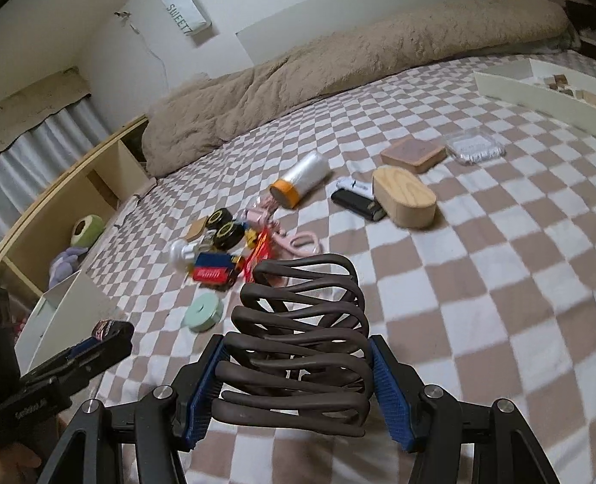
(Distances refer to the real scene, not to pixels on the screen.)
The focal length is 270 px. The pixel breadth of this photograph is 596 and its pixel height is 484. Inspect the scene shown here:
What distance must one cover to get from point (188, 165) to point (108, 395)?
2.821 ft

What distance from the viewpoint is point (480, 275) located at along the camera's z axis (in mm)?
157

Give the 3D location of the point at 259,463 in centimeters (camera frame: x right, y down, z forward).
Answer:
(-2.6, 14.2, 12.6)

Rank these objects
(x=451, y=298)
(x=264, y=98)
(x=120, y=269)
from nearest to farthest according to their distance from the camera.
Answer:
(x=451, y=298) → (x=120, y=269) → (x=264, y=98)

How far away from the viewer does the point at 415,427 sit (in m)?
0.055

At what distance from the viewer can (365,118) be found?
0.485 m

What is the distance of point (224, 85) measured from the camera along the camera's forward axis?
2.839 ft

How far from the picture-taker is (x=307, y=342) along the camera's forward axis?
0.096m

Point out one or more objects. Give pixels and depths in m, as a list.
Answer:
- brown spiral hair clip (300, 342): 0.095 m

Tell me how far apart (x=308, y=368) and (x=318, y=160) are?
31.2 cm

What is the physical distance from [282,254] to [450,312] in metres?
0.178

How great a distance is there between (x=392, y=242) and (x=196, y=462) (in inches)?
9.63

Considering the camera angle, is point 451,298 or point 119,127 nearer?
point 451,298

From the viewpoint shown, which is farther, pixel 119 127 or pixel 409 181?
pixel 119 127

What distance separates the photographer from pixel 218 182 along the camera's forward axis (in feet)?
1.998

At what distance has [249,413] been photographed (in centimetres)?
7.2

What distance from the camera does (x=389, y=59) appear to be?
2.130ft

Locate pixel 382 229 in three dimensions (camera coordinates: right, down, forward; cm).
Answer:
(8.0, -1.3, 24.3)
